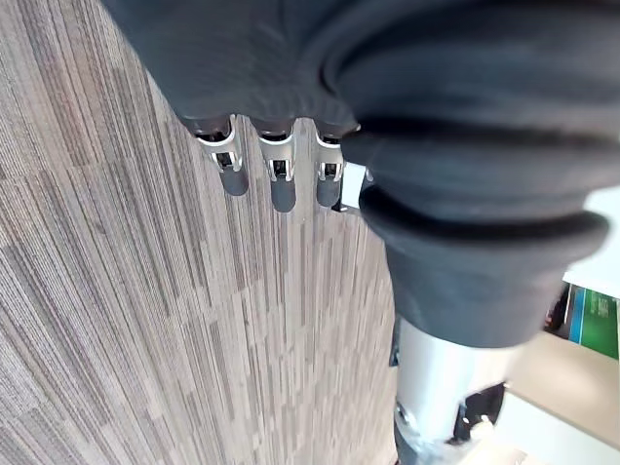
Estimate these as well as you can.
From the camera's viewpoint, the farther of the point at (139,87) and the point at (287,333) is the point at (287,333).
Relative to the camera, the point at (536,232) sits at a depth of 5.3 centimetres.
Measured point to point, the point at (536,232) and the point at (229,240) are 77.8 centimetres apart.
The actual distance between the point at (201,340) and the point at (283,63) is close to 88.4 centimetres.
Between the point at (229,240) and the point at (283,63), the object deeper in the scene is the point at (229,240).
From the camera's viewpoint, the farther of the point at (201,340) and the point at (245,408) is the point at (245,408).
